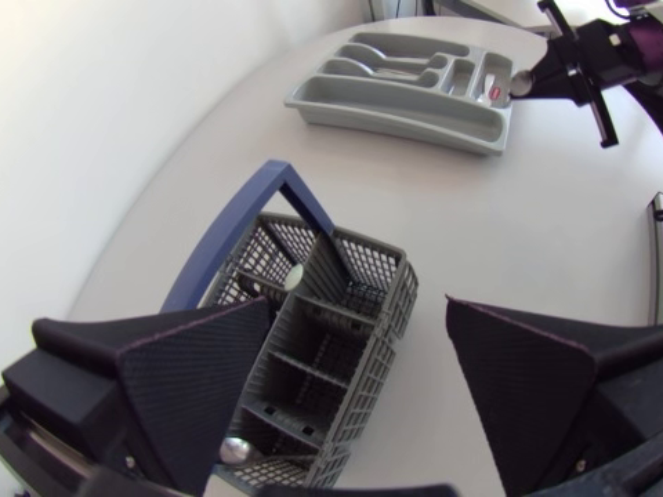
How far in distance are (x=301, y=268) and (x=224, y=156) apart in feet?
1.29

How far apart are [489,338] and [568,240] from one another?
33.6cm

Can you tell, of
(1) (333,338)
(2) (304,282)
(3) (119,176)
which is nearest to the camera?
(2) (304,282)

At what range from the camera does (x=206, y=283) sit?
14.7cm

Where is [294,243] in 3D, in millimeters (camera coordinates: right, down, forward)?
(-36, -5, 308)

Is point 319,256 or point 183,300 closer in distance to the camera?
point 183,300

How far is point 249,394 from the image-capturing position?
0.711ft

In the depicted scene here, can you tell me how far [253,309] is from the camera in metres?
0.10

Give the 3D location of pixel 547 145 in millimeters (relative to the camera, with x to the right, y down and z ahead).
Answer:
(324, -151, 371)

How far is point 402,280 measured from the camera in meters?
0.23

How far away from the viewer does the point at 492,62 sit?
0.47 metres

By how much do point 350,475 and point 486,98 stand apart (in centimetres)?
57.2

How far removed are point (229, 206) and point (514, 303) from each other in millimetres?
296

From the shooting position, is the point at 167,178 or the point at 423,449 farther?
the point at 167,178

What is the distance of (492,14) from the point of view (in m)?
0.64

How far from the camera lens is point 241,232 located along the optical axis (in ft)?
0.53

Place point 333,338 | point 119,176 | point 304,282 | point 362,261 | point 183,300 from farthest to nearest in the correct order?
point 119,176, point 333,338, point 362,261, point 304,282, point 183,300

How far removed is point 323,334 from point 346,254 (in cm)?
8.8

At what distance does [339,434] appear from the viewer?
0.632 ft

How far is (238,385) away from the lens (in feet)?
0.28

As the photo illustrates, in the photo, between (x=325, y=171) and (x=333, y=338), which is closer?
(x=333, y=338)

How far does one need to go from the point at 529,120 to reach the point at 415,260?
314 mm

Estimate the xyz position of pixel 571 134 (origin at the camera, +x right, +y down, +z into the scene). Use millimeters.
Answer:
(381, -177, 368)
